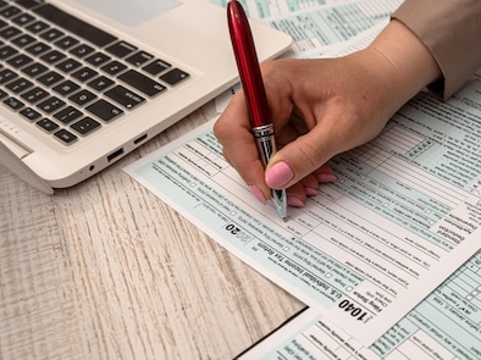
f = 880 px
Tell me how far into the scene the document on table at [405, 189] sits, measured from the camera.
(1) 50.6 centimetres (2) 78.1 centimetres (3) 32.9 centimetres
1
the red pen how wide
1.1 centimetres
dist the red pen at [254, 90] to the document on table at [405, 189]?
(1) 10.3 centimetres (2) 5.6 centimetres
1
